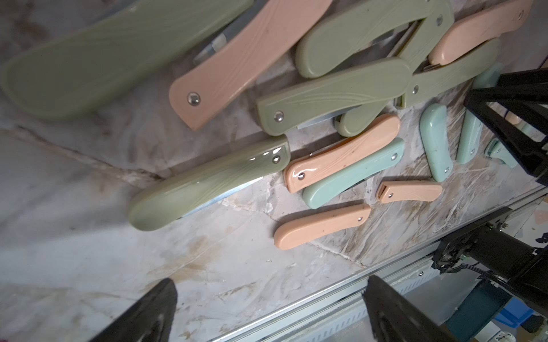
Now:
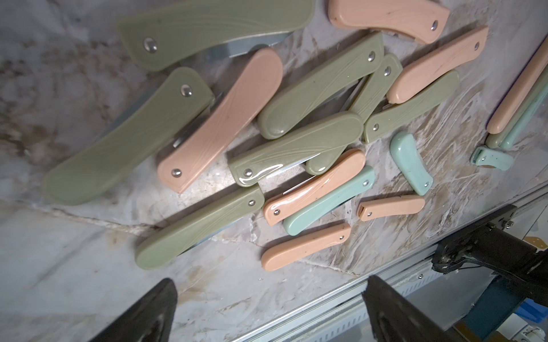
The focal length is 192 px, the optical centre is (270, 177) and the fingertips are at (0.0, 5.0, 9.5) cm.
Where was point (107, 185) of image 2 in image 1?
[97, 96]
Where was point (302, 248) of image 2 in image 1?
[320, 225]
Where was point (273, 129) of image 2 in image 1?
[314, 64]
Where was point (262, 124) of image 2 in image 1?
[302, 55]
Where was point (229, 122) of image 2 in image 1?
[268, 39]
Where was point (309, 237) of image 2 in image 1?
[328, 214]
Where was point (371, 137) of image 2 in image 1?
[409, 101]
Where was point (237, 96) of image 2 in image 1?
[282, 3]
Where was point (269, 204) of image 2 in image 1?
[293, 165]
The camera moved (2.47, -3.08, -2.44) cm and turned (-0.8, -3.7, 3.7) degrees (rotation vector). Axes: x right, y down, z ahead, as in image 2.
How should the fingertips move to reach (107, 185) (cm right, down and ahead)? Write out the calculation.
In image 1: (97, 96)
Lens distortion: small
With the camera's turn undone = (97, 96) rotated by (0.8, 3.7, -3.7) degrees = (113, 108)
Parallax in y = 108 - 185 = -77 px
Pixels from centre = 108 - 177 = -69 px
Depth = (focal length * move down - pixels from centre * move ahead) / parallax = (192 * (-3.08) - (-69) * (-2.44)) / (-77) = (-591.36 - 168.36) / (-77) = -759.72 / (-77) = 9.9 cm
Right of the camera = (x - centre x) * depth / focal length = (107 - 270) * 9.9 / 192 = -8.4 cm
Down from the camera = (y - centre y) * depth / focal length = (185 - 177) * 9.9 / 192 = 0.4 cm
Offset = (right, down, depth) - fingertips = (-8.4, 0.4, 9.9) - (0.0, 5.0, 9.5) = (-8.4, -4.6, 0.4) cm
Would the fingertips close on that exact spot? no
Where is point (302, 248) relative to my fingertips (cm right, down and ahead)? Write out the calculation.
In image 1: (320, 225)
Lens distortion: small
With the camera's turn undone = (320, 225) rotated by (0.8, 3.7, -3.7) degrees = (336, 219)
Parallax in x = 336 - 302 = 34 px
Pixels from centre = 336 - 270 = 66 px
Depth = (focal length * move right - pixels from centre * move ahead) / parallax = (192 * 2.47 - 66 * (-2.44)) / 34 = (474.24 - (-161.04)) / 34 = 635.28 / 34 = 18.7 cm
Right of the camera ≈ 3.1 cm
Down from the camera ≈ 6.5 cm
Offset = (right, down, depth) - fingertips = (3.1, 6.5, 18.7) - (0.0, 5.0, 9.5) = (3.1, 1.5, 9.2) cm
Would the fingertips close on that exact spot? no
